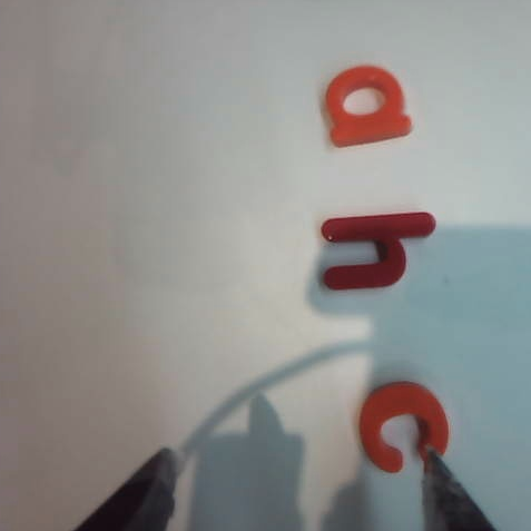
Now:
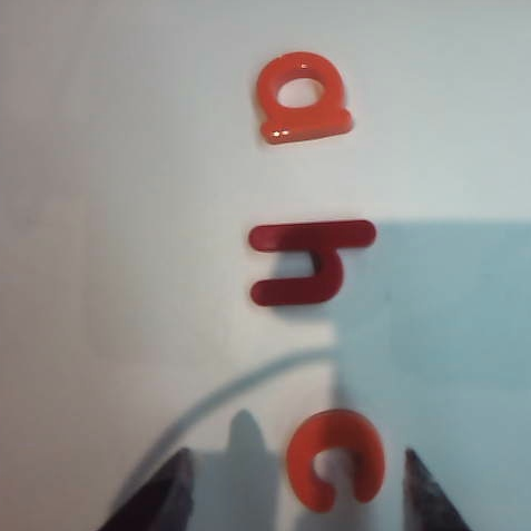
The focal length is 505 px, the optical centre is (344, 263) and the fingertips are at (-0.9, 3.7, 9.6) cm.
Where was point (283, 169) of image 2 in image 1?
[349, 168]
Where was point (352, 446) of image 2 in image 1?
[418, 414]
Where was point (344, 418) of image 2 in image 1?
[410, 388]
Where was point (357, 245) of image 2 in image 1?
[418, 235]
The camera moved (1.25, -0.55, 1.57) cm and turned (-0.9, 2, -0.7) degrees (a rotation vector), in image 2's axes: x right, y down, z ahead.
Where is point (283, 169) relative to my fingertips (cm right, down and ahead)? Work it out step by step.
Same point in image 1: (349, 168)
Lens distortion: small
With the camera's turn undone = (349, 168) rotated by (0.9, -2, 0.7) degrees = (333, 160)
Parallax in x = 333 - 283 = 50 px
Pixels from centre = 333 - 344 = -11 px
Depth = (focal length * move right - pixels from centre * move ahead) / parallax = (505 * 1.25 - (-11) * 1.57) / 50 = (631.25 - (-17.27)) / 50 = 648.52 / 50 = 13.0 cm
Right of the camera = (x - centre x) * depth / focal length = (283 - 344) * 13.0 / 505 = -1.6 cm
Down from the camera = (y - centre y) * depth / focal length = (169 - 263) * 13.0 / 505 = -2.4 cm
From the fingertips = (right, down, depth) - fingertips = (-1.6, -2.4, 13.0) - (-0.9, 3.7, 9.6) = (-0.7, -6.1, 3.4) cm
Is that point where the fingertips would close? no
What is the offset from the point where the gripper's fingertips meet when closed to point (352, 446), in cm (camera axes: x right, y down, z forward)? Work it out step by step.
Same point in image 1: (418, 414)
Lens distortion: small
With the camera's turn undone = (418, 414) rotated by (0.9, -2, 0.7) degrees = (398, 406)
Parallax in x = 398 - 352 = 46 px
Pixels from centre = 398 - 344 = 54 px
Depth = (focal length * move right - pixels from centre * move ahead) / parallax = (505 * 1.25 - 54 * 1.57) / 46 = (631.25 - 84.78) / 46 = 546.47 / 46 = 11.9 cm
Right of the camera = (x - centre x) * depth / focal length = (352 - 344) * 11.9 / 505 = 0.2 cm
Down from the camera = (y - centre y) * depth / focal length = (446 - 263) * 11.9 / 505 = 4.3 cm
From the fingertips = (right, down, depth) - fingertips = (0.2, 4.3, 11.9) - (-0.9, 3.7, 9.6) = (1.1, 0.6, 2.3) cm
Is that point where the fingertips would close? no
